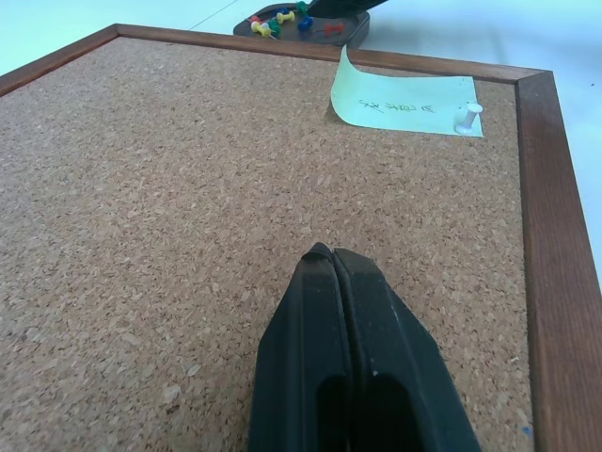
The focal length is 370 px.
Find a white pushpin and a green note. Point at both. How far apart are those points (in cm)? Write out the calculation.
White pushpin: pixel (465, 127), depth ≈ 16.3 cm
Green note: pixel (415, 104), depth ≈ 17.8 cm
Gap in the image plane ≈ 2.3 cm
Depth gap = 17.8 - 16.3 = 1.5 cm
Total distance = √(gap in the image plane² + depth gap²) = √(2.3² + 1.5²) = 2.7 cm
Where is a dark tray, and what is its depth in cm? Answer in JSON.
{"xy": [354, 33], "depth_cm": 26.0}
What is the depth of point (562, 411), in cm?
8.0
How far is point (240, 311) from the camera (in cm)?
10.0
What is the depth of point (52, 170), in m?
0.148
